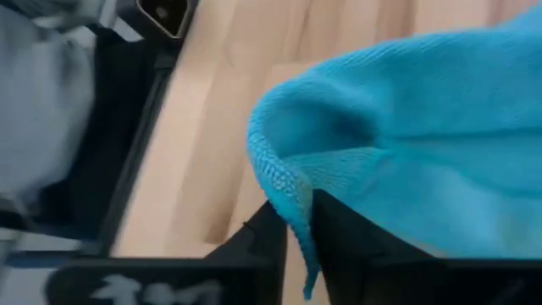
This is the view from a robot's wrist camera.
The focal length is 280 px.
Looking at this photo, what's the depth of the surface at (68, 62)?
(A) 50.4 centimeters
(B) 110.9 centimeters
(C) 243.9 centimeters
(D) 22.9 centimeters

A

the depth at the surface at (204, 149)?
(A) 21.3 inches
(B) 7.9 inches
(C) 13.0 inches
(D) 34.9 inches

B

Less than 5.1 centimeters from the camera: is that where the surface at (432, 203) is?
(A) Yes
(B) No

B

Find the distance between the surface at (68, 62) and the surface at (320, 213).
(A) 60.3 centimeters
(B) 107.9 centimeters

A

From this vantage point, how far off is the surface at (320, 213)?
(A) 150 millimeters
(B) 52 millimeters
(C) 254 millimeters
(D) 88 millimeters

D

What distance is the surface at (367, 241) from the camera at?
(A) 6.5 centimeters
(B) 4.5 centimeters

A

